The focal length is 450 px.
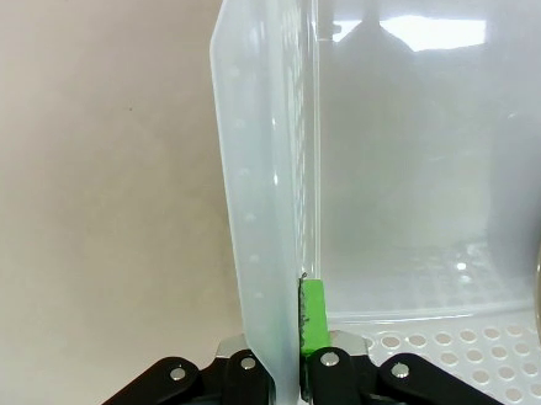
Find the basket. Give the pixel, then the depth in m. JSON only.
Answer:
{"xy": [265, 182], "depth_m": 0.086}

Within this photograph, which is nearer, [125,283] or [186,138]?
[186,138]

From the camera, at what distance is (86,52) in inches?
6.43

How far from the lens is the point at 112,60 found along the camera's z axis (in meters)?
0.164

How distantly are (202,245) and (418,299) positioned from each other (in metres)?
0.102

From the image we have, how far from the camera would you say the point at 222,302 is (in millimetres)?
213

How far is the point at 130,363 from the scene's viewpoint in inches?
9.65

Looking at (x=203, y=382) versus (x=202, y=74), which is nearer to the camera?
(x=203, y=382)

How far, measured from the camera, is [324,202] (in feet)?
0.595

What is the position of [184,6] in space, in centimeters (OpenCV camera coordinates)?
(-3.2, -7.2, 15.2)

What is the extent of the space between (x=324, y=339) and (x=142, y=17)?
13.0cm

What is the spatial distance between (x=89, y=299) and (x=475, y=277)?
19.6cm

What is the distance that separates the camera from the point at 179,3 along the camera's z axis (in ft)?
0.496

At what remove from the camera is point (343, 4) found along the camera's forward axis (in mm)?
142

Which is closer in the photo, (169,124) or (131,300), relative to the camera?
(169,124)

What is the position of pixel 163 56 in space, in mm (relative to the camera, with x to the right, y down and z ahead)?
(-41, -56, 161)

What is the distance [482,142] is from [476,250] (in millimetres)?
52

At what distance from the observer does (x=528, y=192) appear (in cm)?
16.7
